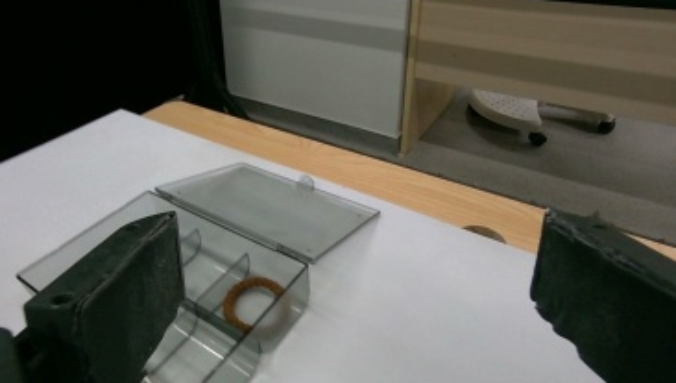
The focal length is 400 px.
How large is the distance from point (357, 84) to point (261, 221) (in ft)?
4.08

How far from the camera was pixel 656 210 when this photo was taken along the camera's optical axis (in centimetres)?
138.3

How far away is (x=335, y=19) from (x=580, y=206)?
1073 mm

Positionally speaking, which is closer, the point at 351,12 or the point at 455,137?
the point at 351,12

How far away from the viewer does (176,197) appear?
0.36m

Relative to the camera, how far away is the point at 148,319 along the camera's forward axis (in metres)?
0.07

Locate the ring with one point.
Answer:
(252, 302)

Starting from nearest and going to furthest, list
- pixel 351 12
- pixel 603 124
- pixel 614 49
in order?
pixel 614 49, pixel 351 12, pixel 603 124

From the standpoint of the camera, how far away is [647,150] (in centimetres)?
168.4

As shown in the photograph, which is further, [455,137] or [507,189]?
[455,137]

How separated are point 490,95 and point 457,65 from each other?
57.9 cm

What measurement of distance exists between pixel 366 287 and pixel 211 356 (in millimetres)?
129

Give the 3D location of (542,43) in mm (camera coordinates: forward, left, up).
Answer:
(1176, -582, 422)

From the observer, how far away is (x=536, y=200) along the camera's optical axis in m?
1.43

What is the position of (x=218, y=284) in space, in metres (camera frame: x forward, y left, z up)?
(0.302, 0.091, -0.071)

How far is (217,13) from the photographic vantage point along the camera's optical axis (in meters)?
1.66

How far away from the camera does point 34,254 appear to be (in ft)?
1.18

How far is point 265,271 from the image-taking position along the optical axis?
321 millimetres
